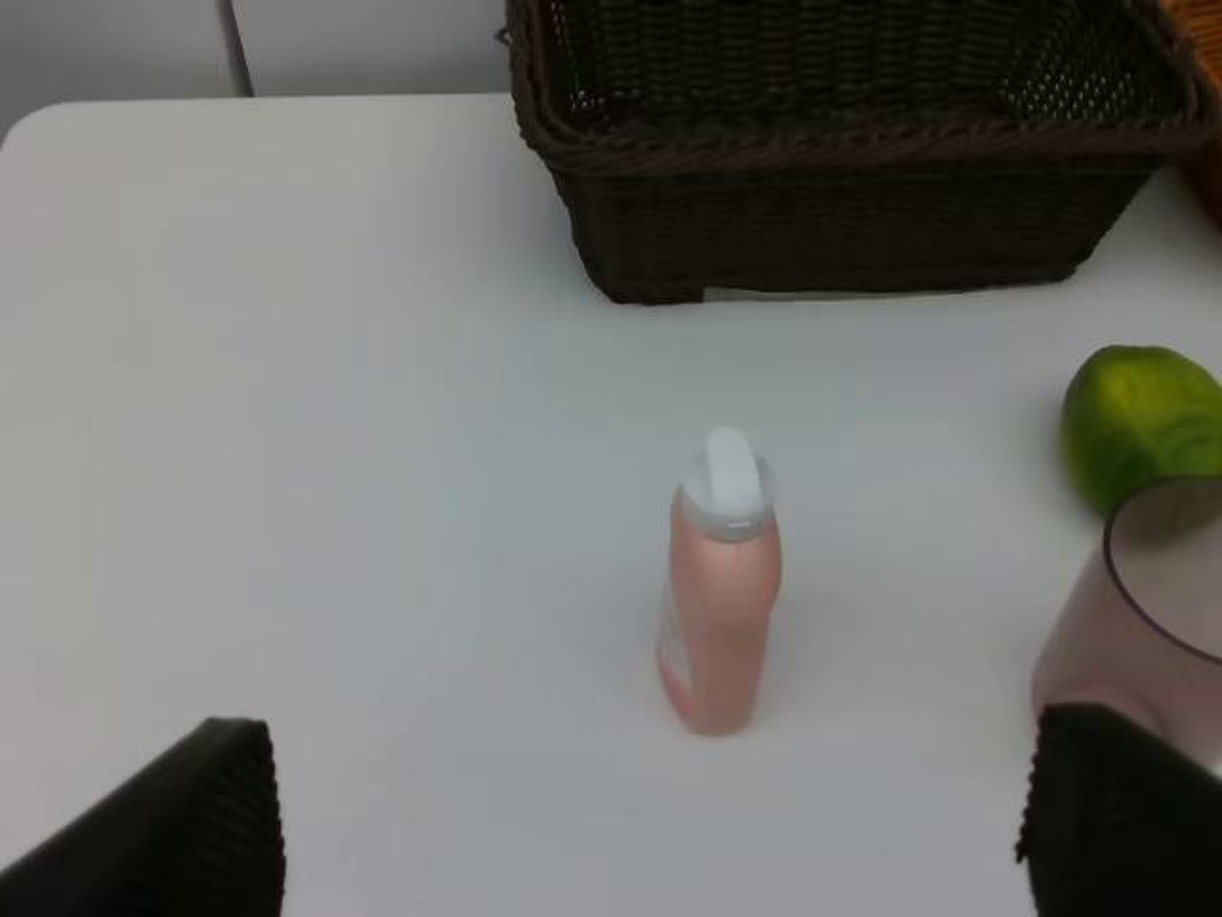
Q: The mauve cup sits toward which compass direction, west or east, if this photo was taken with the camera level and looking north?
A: east
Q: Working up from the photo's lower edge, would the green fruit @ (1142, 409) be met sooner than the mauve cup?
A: no
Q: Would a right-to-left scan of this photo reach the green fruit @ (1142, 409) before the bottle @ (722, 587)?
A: yes
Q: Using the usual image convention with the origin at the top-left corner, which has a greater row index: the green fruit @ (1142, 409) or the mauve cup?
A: the mauve cup
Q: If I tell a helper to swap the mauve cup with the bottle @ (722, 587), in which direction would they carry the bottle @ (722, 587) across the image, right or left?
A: right
